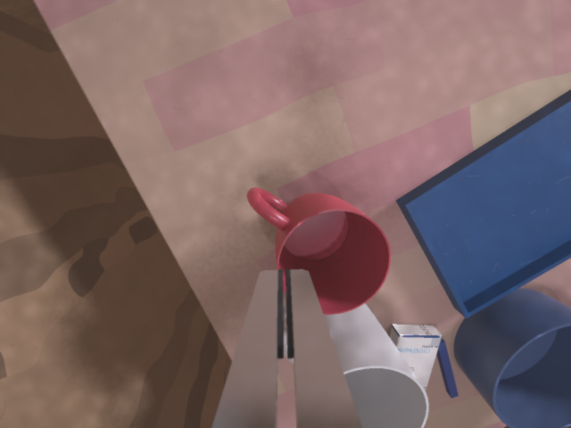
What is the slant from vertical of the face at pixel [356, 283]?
Approx. 1°.
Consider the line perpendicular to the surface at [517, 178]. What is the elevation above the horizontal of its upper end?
Approx. 90°.
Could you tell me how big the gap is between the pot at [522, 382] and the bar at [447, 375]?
Approx. 1.0 centimeters.
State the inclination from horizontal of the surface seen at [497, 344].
Approx. 88°.
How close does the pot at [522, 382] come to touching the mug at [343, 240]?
Approx. 17.0 centimeters.
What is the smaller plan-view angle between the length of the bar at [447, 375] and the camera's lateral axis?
Approx. 69°.
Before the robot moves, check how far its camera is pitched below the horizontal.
Approx. 73°.
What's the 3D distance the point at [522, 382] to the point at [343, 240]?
Approx. 29.9 centimeters.
